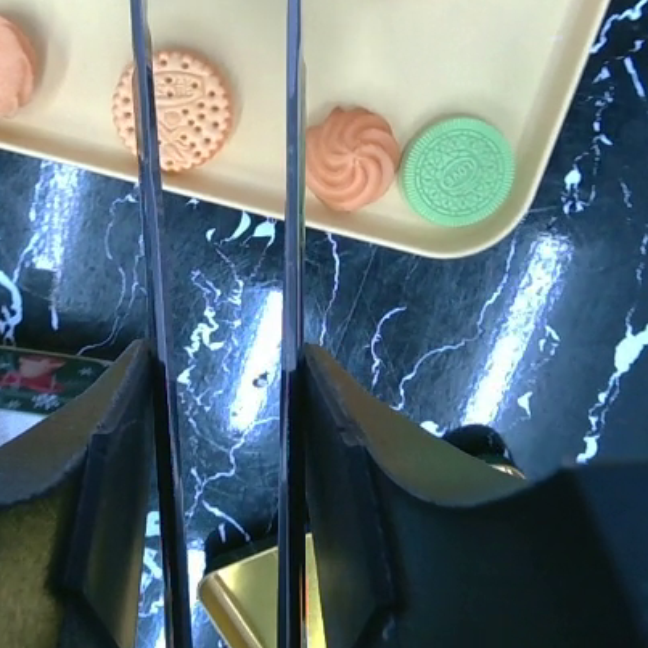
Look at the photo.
Q1. Depth to the green disc, please.
A1. 25.3 cm

Q2. 5 cm: is the orange swirl wider than that?
A2. No

Q3. i need the depth for the orange swirl
A3. 25.0 cm

Q4. Tell me the width of the green disc in the real world.
A4. 4.5 cm

Q5. What's the spatial distance between the green disc at (459,169) and the orange swirl at (351,156)?
A5. 4.5 cm

